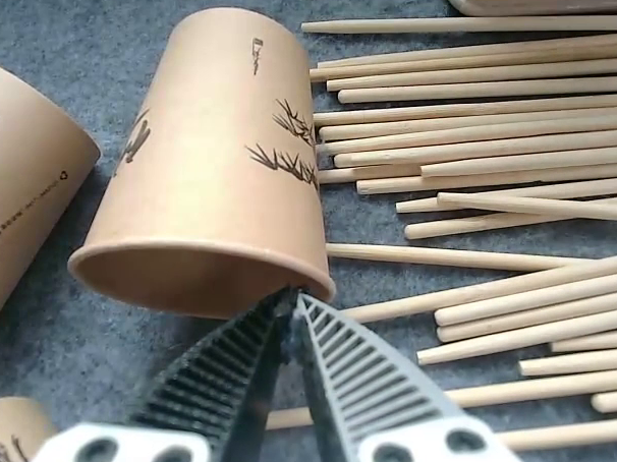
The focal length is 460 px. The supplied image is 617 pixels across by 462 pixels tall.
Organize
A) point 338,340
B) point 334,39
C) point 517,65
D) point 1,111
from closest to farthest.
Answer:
point 338,340
point 1,111
point 517,65
point 334,39

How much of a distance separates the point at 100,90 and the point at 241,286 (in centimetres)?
12.0

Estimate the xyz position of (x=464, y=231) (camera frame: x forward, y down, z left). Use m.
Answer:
(0.165, 0.000, -0.056)

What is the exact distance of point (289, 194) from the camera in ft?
0.413

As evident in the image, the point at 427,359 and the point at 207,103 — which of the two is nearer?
the point at 207,103

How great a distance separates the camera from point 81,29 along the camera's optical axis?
8.89 inches

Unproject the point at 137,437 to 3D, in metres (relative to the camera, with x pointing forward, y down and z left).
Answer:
(0.075, 0.034, 0.028)

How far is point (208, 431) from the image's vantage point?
8.1 centimetres

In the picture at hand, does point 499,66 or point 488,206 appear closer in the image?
point 488,206

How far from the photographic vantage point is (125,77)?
212mm

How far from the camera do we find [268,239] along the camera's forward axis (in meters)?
0.114

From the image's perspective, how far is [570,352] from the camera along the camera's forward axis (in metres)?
0.149

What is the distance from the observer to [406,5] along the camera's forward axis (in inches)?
7.97

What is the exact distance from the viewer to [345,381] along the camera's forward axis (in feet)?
0.312

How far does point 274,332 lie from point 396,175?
84 mm

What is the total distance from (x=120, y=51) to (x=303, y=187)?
142mm

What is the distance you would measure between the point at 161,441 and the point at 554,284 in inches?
5.12

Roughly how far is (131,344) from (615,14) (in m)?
0.230

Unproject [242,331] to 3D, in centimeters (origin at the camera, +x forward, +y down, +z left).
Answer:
(11.2, 2.4, 1.6)

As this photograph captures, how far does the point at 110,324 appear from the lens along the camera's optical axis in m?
0.175

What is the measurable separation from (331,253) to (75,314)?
10.1 cm

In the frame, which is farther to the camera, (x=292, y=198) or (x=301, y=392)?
(x=301, y=392)

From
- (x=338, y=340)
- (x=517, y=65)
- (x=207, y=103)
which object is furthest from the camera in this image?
(x=517, y=65)
